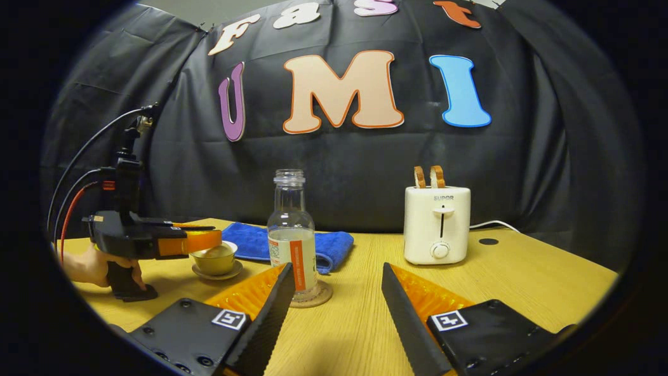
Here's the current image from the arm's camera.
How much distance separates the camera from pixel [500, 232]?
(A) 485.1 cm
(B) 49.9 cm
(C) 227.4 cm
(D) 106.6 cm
B
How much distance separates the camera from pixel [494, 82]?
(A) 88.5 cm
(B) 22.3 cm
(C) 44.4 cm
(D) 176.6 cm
C
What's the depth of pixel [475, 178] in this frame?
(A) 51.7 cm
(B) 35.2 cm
A
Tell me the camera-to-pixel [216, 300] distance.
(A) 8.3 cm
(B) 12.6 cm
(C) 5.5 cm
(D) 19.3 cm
A
